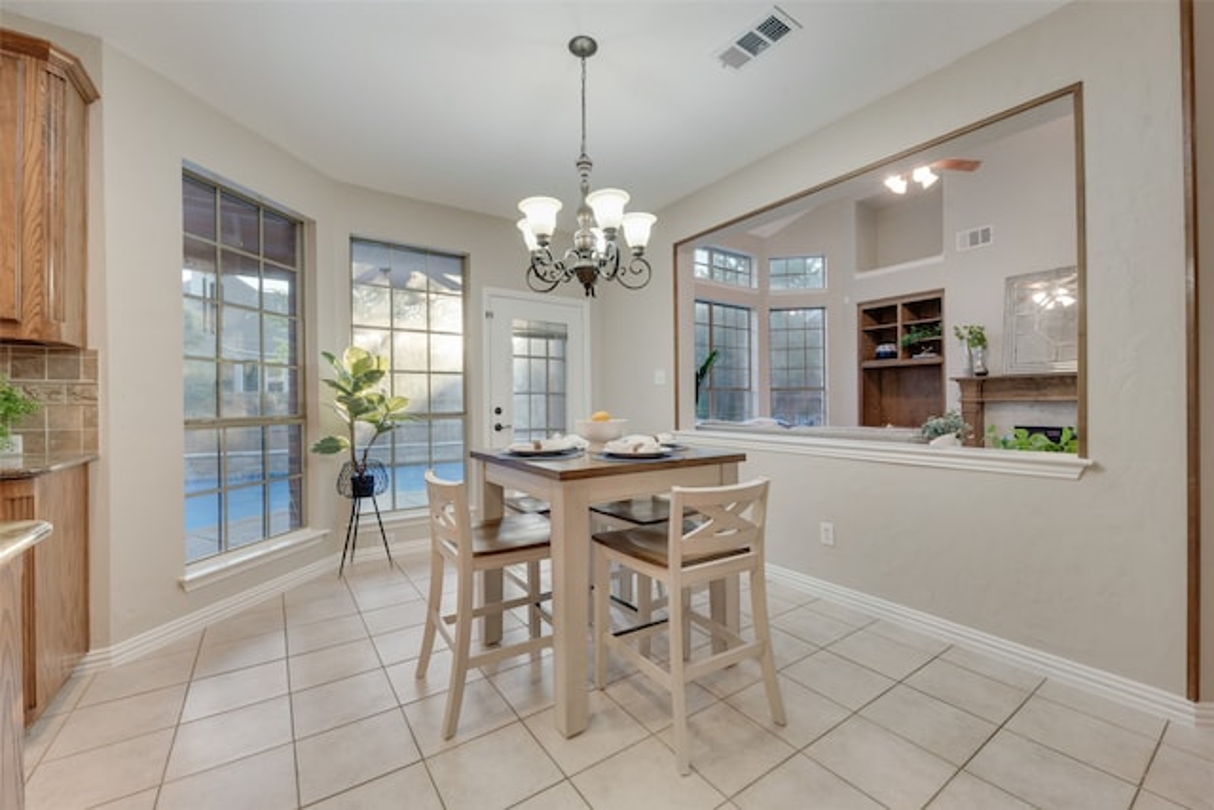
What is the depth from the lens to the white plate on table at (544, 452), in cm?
214.1
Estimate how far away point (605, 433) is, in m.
2.195
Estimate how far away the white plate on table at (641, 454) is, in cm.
202.0
